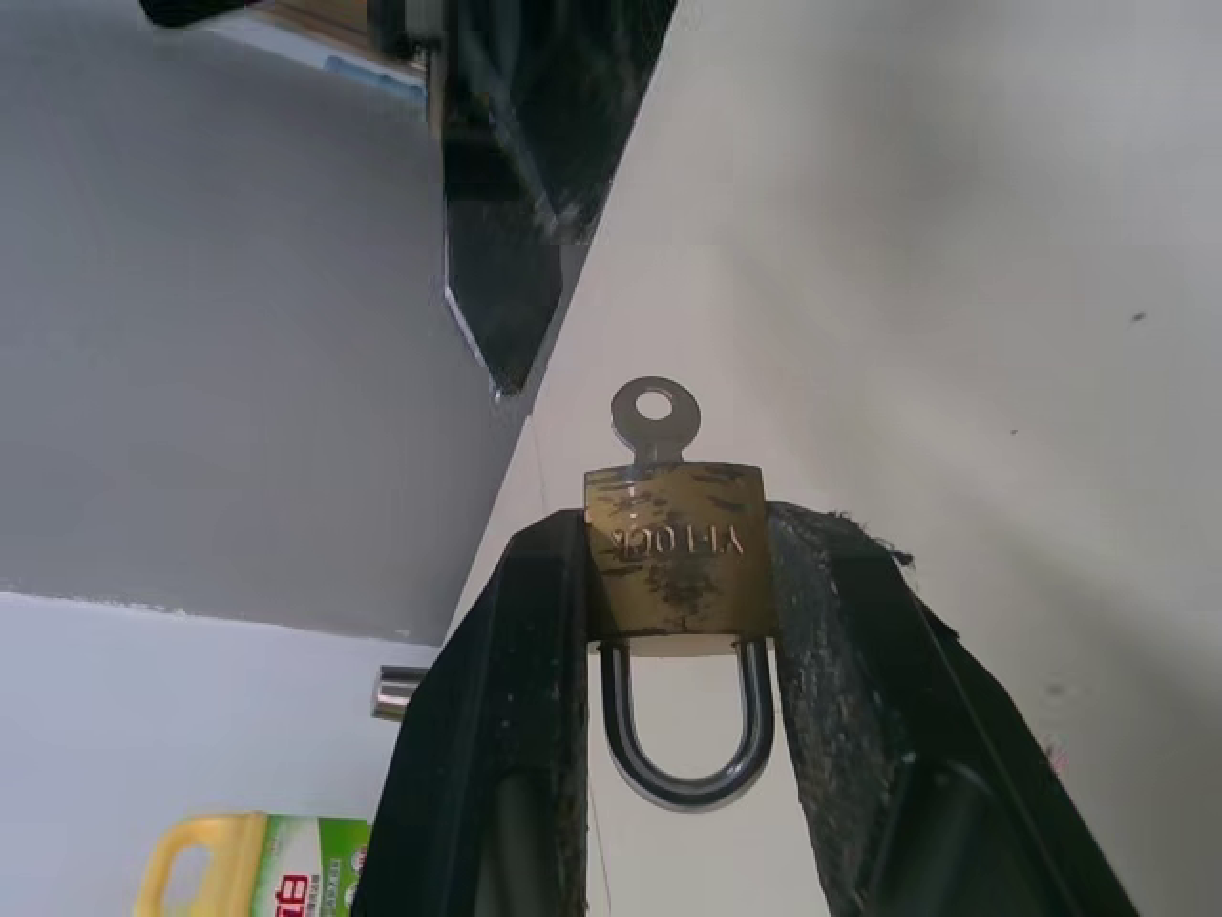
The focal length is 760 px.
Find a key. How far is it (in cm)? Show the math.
Pixel: (655, 423)
Edges: (613, 421), (699, 421)
Apparent span = 699 - 613 = 86 px
Physical span ≈ 1.3 cm
Distance from the camera = focal length × physical span / apparent span = 760 × 1.3 / 86 = 11.5 cm
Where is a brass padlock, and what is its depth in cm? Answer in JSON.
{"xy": [674, 558], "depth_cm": 9.0}
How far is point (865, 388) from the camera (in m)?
0.226
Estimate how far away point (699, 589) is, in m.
0.088
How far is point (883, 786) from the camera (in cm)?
6.1
